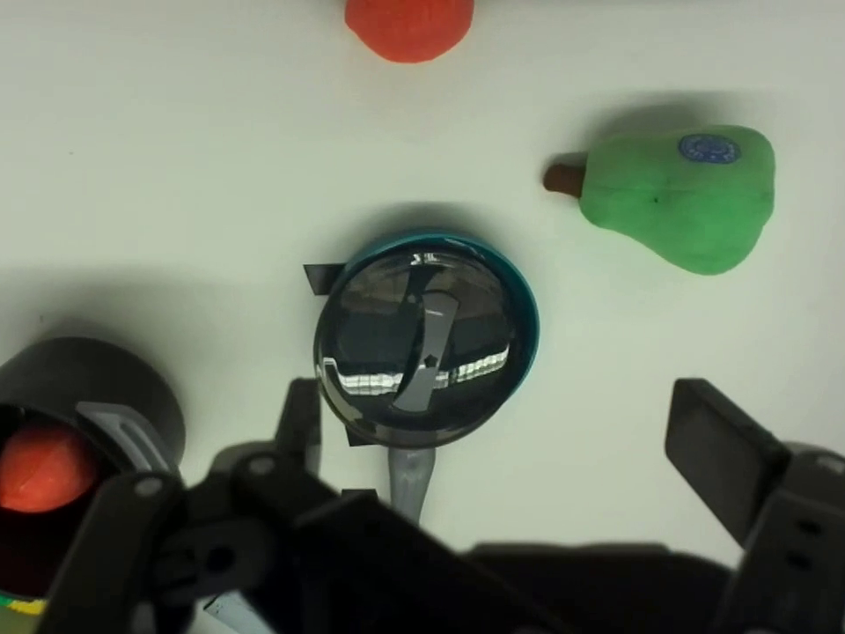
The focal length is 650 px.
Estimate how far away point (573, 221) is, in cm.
34.2
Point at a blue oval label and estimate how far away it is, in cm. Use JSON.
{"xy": [709, 148], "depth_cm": 28.1}
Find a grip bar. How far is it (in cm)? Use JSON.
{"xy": [427, 355], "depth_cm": 33.6}
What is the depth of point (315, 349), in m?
0.346
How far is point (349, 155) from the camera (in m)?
0.325
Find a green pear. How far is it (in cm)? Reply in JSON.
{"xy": [681, 208], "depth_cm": 28.5}
